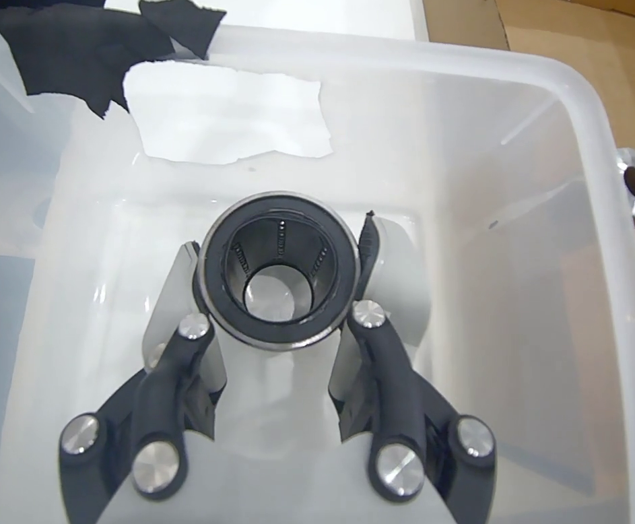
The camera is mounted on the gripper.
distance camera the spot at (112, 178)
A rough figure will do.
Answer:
16 cm
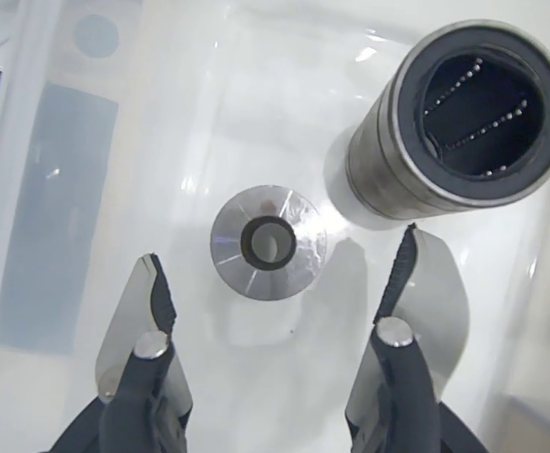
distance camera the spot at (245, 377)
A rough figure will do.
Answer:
16 cm
